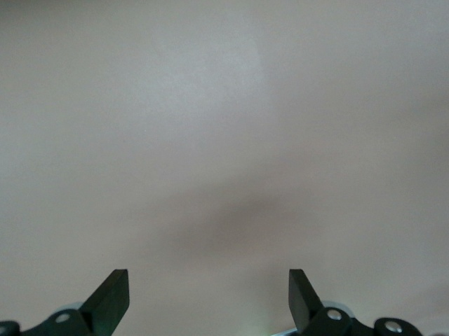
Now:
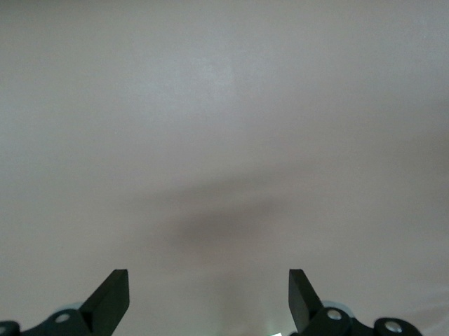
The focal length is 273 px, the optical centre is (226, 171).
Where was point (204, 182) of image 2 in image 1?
[240, 170]
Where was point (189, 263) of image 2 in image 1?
[233, 256]
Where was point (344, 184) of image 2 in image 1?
[381, 156]
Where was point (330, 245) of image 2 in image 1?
[374, 220]
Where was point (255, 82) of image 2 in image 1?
[282, 61]
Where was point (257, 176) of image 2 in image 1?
[293, 158]
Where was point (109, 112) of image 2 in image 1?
[137, 109]
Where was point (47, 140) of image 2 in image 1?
[76, 146]
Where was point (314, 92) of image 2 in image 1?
[343, 65]
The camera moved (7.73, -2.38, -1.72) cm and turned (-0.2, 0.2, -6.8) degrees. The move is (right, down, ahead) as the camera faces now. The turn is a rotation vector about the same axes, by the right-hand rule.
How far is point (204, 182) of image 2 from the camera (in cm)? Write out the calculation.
Match in image 1: (240, 170)
Lens distortion: small
Without the rotation = (240, 170) rotated by (0.2, -0.2, 6.8) degrees = (239, 171)
Parallax in x = 239 - 204 = 35 px
Pixels from centre = 239 - 226 = 13 px
Depth = (focal length × move right - pixels from centre × move ahead) / parallax = (273 × 7.73 - 13 × (-1.72)) / 35 = (2110.29 - (-22.36)) / 35 = 2132.65 / 35 = 60.9 cm
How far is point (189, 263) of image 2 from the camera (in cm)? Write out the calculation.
Match in image 1: (233, 256)
Lens distortion: small
Without the rotation = (233, 256) rotated by (0.2, -0.2, 6.8) degrees = (222, 255)
Parallax in x = 222 - 189 = 33 px
Pixels from centre = 222 - 226 = -4 px
Depth = (focal length × move right - pixels from centre × move ahead) / parallax = (273 × 7.73 - (-4) × (-1.72)) / 33 = (2110.29 - 6.88) / 33 = 2103.41 / 33 = 63.7 cm
